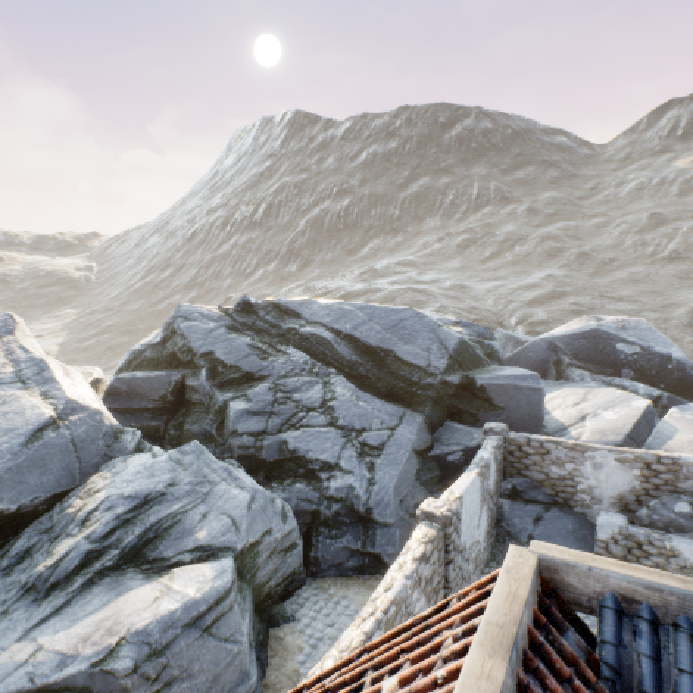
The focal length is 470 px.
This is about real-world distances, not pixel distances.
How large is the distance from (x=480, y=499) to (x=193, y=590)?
7.44 metres

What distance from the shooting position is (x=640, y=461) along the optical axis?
1375 cm

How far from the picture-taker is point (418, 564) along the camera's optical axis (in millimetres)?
8517

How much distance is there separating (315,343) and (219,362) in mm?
3731

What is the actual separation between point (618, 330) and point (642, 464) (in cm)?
1051

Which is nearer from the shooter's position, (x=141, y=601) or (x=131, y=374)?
(x=141, y=601)

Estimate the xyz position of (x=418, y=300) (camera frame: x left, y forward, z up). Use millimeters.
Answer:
(-6476, 44090, 4169)

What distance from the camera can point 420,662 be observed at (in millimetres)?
3038

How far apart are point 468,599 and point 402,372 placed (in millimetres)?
14437

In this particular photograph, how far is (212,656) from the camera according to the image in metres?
8.37

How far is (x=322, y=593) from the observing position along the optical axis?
12143 mm

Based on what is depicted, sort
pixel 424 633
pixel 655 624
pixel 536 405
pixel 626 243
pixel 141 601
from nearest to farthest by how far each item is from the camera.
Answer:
pixel 655 624, pixel 424 633, pixel 141 601, pixel 536 405, pixel 626 243

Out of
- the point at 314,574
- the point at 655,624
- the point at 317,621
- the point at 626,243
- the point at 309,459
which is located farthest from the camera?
the point at 626,243

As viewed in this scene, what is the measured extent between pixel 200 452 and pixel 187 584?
4410 mm

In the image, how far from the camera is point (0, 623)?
866cm

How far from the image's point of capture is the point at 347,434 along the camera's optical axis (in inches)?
576

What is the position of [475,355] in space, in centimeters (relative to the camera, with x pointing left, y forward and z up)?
(-530, 2011, -38)

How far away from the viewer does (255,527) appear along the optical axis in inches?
419

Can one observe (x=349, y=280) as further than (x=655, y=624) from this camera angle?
Yes

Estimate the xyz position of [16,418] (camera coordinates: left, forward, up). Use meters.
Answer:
(8.85, 11.91, -1.94)

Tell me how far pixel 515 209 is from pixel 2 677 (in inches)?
3175

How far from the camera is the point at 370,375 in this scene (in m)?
17.7

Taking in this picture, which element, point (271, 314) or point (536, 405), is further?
point (271, 314)
